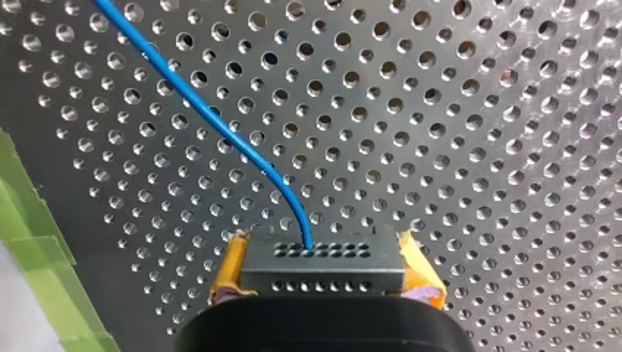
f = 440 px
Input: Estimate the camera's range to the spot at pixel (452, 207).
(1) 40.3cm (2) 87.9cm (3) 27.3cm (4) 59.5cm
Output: 3
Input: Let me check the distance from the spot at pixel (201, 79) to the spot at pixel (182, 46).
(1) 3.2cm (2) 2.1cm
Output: 2
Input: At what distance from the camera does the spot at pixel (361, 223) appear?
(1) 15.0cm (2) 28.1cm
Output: 2
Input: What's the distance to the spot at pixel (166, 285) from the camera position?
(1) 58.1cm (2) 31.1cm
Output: 2
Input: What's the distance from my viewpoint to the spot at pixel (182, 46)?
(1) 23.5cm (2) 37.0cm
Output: 1
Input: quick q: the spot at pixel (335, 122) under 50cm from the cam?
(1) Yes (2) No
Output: 1
